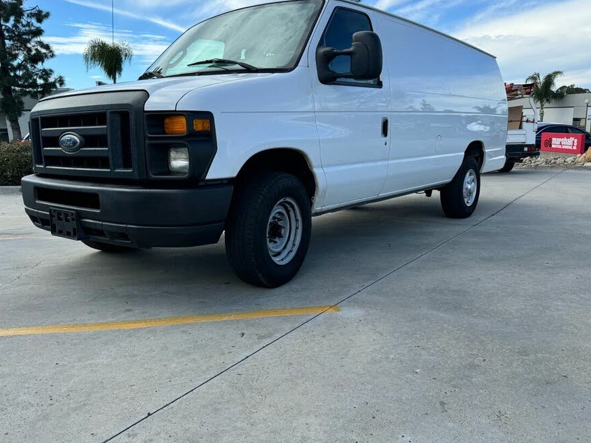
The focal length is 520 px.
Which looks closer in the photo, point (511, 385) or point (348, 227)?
point (511, 385)

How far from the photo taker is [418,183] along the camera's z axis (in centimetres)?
590

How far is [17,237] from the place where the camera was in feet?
20.7

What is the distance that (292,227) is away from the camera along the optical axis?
14.0 ft

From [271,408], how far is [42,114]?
121 inches

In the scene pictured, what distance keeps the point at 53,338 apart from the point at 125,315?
50 centimetres

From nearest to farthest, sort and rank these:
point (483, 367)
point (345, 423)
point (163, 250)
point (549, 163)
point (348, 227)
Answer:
point (345, 423) < point (483, 367) < point (163, 250) < point (348, 227) < point (549, 163)

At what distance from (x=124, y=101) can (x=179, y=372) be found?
71.0 inches

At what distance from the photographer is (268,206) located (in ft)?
12.5

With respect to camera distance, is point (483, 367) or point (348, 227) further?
point (348, 227)

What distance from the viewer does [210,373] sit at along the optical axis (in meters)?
2.76

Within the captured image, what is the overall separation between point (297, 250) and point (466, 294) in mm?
1387

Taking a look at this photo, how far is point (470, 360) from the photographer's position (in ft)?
9.46

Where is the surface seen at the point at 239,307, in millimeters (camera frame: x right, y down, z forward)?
(-404, 625, 3735)

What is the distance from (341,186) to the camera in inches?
180

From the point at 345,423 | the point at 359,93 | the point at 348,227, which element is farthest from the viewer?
the point at 348,227

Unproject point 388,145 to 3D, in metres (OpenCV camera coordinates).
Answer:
(0.92, -0.75, 5.12)

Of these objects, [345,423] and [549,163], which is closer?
[345,423]

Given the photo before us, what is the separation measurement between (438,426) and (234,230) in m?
2.02

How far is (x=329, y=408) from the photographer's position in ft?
7.96

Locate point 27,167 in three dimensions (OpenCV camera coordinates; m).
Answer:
(-5.67, -1.14, 11.05)

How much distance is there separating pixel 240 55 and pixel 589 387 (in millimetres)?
3475

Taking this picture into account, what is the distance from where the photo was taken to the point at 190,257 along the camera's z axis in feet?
17.0
